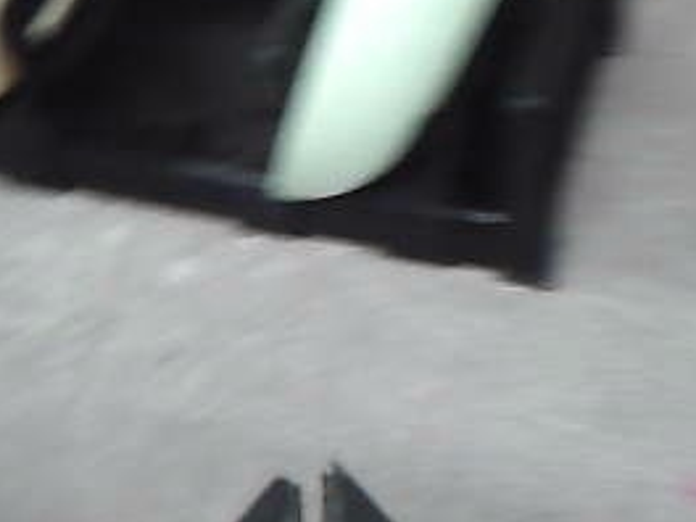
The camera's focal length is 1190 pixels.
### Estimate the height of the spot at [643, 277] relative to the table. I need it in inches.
0.0 in

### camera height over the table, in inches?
11.6 in

